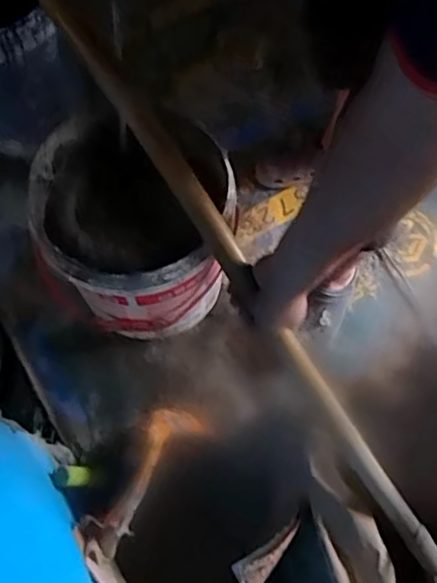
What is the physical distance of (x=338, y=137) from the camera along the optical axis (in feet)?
3.769

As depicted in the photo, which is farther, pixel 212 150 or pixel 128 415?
pixel 128 415

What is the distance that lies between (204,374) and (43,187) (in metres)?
0.438

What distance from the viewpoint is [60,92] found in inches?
44.61

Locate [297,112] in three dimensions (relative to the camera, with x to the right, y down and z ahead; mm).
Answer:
(195, -433, 1429)

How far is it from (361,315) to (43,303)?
24.75 inches

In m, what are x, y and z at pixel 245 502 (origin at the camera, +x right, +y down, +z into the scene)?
(0.041, 0.315, 0.864)

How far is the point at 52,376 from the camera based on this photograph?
1107mm

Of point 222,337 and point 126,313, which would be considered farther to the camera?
point 222,337

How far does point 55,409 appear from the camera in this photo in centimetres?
109.1

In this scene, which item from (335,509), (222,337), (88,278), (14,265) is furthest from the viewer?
(14,265)

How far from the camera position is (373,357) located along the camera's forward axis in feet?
3.679

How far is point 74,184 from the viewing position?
977 mm

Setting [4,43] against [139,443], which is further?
[4,43]

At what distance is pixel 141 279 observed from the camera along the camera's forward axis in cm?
86.6

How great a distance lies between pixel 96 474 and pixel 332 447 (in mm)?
362

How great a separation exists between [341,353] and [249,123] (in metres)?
0.628

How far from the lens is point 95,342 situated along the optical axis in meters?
1.136

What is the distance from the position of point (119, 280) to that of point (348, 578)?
1.681 feet

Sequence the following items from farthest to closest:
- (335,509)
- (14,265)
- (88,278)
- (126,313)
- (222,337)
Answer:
(14,265)
(222,337)
(126,313)
(88,278)
(335,509)

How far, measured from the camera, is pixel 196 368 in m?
1.107

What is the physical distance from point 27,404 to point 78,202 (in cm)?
42.1

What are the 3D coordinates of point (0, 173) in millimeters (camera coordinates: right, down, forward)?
(-476, -258, 1308)
